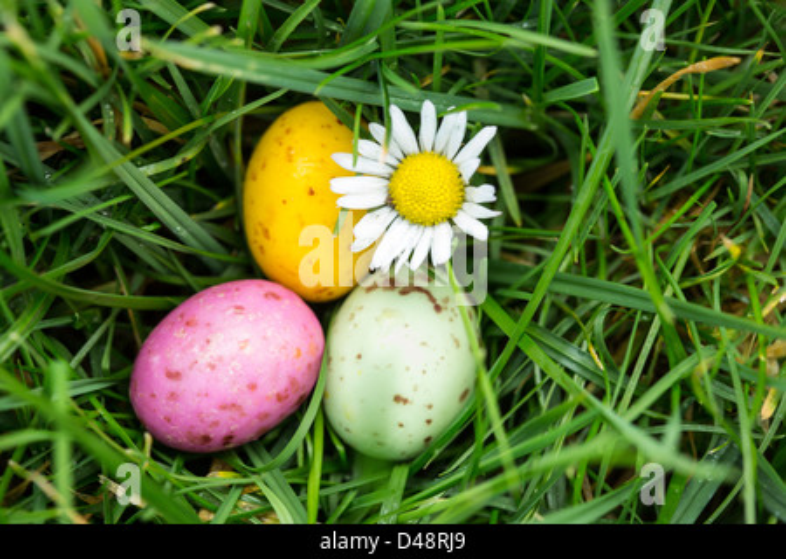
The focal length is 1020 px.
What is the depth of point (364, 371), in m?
0.139
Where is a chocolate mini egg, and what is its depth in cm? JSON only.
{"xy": [301, 205], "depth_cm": 14.0}
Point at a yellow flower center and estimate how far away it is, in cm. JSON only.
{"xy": [427, 189], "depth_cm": 13.8}
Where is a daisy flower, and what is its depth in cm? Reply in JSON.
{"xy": [416, 187], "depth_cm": 13.8}
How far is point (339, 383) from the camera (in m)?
0.142
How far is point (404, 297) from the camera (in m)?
0.142
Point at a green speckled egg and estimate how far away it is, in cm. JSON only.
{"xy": [397, 367], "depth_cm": 13.7}
